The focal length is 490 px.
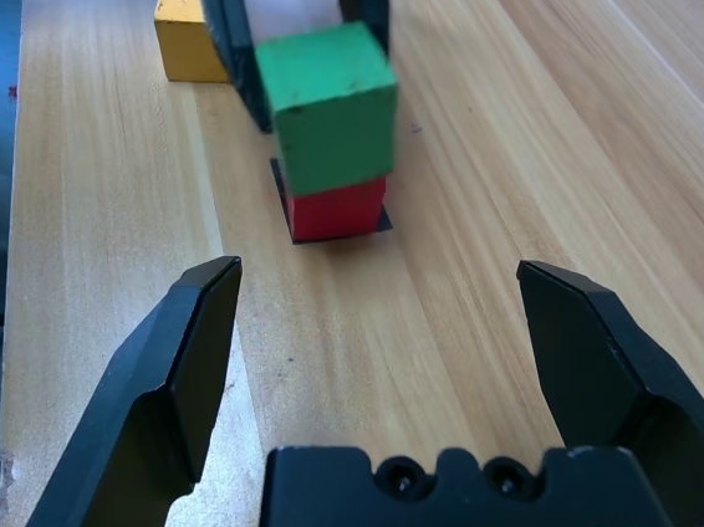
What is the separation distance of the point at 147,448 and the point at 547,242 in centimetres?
21.2

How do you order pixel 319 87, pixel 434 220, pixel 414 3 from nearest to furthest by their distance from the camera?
pixel 319 87, pixel 434 220, pixel 414 3

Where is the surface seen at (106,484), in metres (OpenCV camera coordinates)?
(-0.034, 0.030, 0.067)

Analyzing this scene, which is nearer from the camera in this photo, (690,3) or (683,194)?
(683,194)

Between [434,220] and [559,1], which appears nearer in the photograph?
[434,220]

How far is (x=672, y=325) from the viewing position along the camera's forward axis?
0.743 ft

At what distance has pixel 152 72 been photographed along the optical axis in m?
0.274

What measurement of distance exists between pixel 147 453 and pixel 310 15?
304mm

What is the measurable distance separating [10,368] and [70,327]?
25 millimetres

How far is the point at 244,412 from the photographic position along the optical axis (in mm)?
189

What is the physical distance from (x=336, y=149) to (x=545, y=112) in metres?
0.180

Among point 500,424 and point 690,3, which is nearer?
point 500,424

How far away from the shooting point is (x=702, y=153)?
11.24 inches

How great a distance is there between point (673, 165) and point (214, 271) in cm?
27.6

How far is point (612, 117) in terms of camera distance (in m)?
0.294

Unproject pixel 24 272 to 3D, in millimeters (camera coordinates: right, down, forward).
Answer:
(-141, 4, 206)

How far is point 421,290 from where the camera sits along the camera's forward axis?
0.732 ft

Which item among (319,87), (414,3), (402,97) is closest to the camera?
(319,87)

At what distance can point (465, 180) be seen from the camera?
258 millimetres

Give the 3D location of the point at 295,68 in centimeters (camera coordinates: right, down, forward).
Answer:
(-1.9, -6.5, 16.1)

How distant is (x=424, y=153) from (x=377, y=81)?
0.378ft

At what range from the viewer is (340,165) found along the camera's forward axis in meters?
0.173

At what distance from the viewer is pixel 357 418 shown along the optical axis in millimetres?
192
